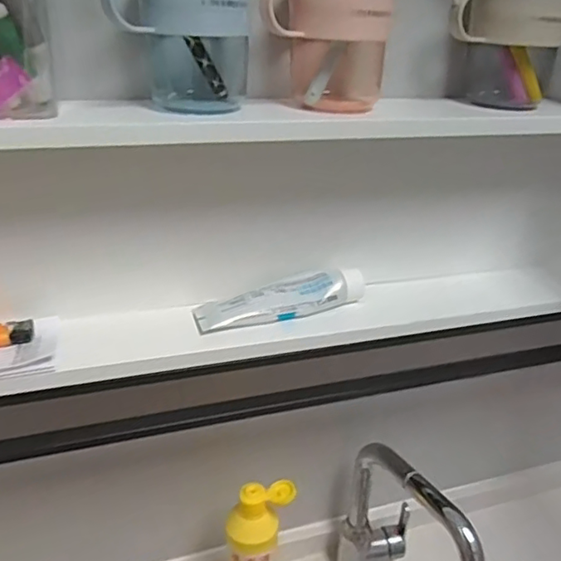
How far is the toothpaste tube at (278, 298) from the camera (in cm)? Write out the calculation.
Edge pixels: (196, 326), (363, 278)
True size ≈ 16.5 cm
Size in pixels = √((363 - 196)² + (326 - 278)²) = 174 px
Focal length ≈ 580 px
Depth = focal length · true size / size in pixels = 580 · 16.5 / 174 = 55.0 cm
